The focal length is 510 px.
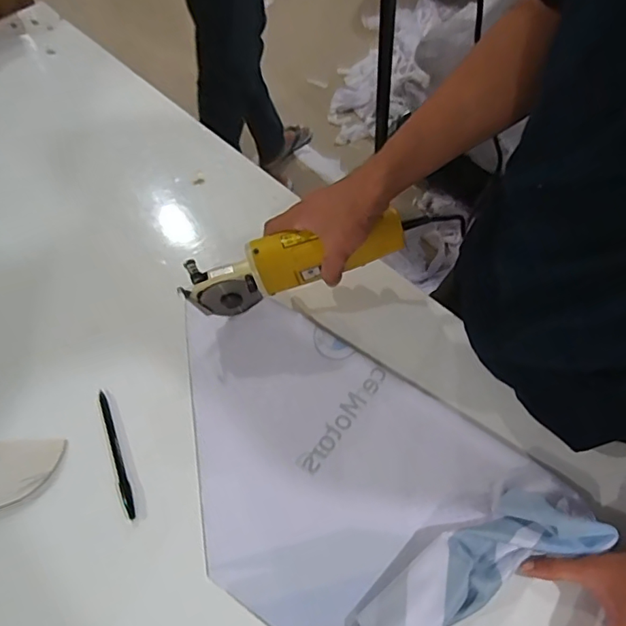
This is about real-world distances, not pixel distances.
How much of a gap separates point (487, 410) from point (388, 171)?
27.0 cm

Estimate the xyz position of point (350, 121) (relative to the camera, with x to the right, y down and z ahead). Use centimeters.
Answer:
(15.0, -67.1, 192.5)

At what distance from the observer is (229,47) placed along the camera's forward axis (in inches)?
57.05

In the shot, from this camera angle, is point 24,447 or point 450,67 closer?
point 24,447

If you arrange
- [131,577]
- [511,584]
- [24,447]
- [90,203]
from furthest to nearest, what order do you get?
[90,203]
[24,447]
[131,577]
[511,584]

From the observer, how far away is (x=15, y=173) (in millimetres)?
772

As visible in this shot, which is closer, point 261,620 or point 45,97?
point 261,620

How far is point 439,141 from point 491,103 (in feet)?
0.18

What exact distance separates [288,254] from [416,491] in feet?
0.92

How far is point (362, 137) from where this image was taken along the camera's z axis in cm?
188.8

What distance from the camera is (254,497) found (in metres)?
0.50

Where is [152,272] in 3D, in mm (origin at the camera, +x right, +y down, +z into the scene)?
(-188, -43, 660)

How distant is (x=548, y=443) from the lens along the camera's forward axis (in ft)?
1.65

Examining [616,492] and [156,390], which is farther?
[156,390]

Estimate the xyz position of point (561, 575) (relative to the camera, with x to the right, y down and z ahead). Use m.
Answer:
(0.226, 0.239, 0.408)

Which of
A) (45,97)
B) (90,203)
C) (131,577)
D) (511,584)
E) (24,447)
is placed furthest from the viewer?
(45,97)

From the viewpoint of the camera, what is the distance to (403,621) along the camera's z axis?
0.41 m

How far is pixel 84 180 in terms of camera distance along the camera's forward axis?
76.3cm

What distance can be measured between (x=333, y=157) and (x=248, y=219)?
4.128 feet

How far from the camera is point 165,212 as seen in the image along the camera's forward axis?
0.71m

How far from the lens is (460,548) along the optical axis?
1.431ft

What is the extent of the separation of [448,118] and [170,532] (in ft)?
1.53

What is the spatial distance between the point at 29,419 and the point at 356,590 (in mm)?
386
